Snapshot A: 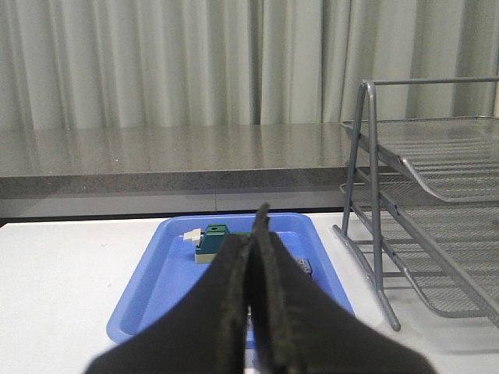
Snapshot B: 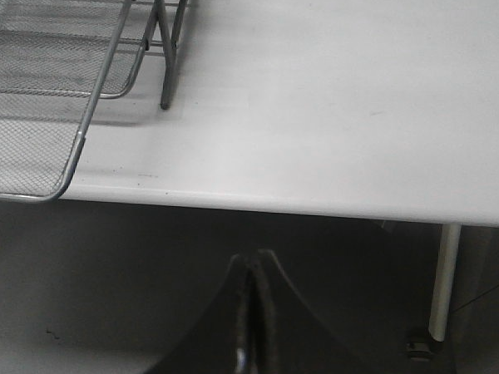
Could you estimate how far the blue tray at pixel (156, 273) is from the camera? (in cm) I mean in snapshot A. The blue tray at pixel (156, 273) has a depth from the camera of 53.0 centimetres.
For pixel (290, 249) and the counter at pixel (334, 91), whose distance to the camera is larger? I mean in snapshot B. Comparing how far pixel (290, 249) and the counter at pixel (334, 91) are from the camera, the farther is pixel (290, 249).
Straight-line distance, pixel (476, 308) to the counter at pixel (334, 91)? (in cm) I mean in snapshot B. The straight-line distance between pixel (476, 308) and the counter at pixel (334, 91) is 61.3 centimetres.
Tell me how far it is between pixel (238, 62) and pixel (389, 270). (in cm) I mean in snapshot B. From pixel (238, 62) to pixel (389, 270) it is 71.4 centimetres.
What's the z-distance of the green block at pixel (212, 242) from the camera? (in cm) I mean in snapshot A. The green block at pixel (212, 242) is at a depth of 55.9 centimetres.
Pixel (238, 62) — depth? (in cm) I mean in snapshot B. The camera sees pixel (238, 62) at a depth of 51.6 centimetres.
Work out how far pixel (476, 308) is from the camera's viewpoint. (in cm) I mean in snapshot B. Pixel (476, 308) lies at roughly 83.1 centimetres from the camera.
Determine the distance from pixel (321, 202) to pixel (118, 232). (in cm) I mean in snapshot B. The distance separating pixel (321, 202) and pixel (118, 232) is roughly 76.2 centimetres.
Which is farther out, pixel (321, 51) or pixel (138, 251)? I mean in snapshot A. Of pixel (321, 51) and pixel (138, 251), the one farther from the camera is pixel (321, 51).
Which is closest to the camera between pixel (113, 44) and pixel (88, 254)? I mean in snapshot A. Comparing how far pixel (113, 44) and pixel (88, 254) are from the camera, the nearer is pixel (88, 254).
